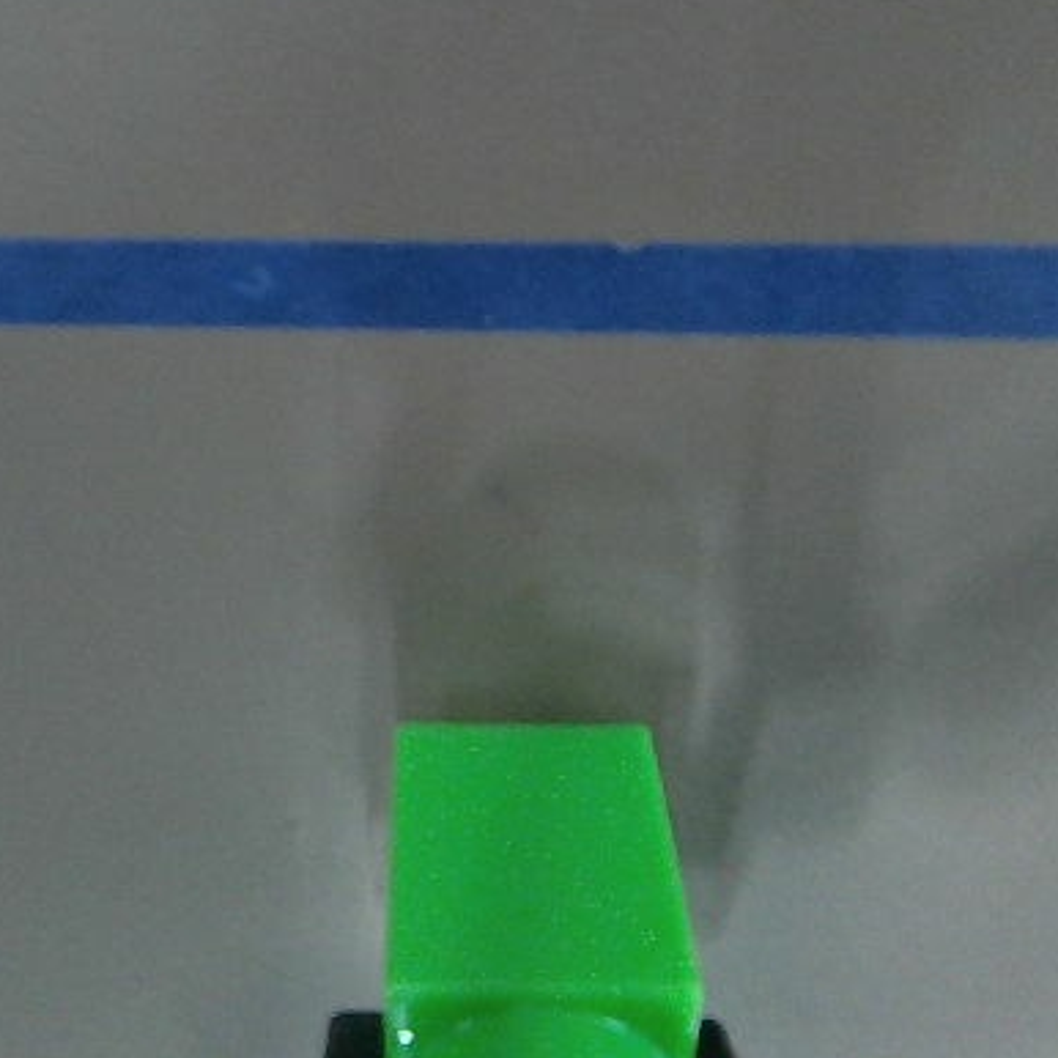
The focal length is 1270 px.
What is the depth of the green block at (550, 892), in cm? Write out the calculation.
Real size ≈ 3.0 cm
Endpoints: (390, 892), (681, 892)
Size in pixels = 681 − 390 = 291 px
Distance from the camera = focal length × real size / size in pixels = 1270 × 3.0 / 291 = 13.1 cm
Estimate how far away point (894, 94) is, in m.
0.121
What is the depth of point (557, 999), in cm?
12.1
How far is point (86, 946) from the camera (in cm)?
18.9
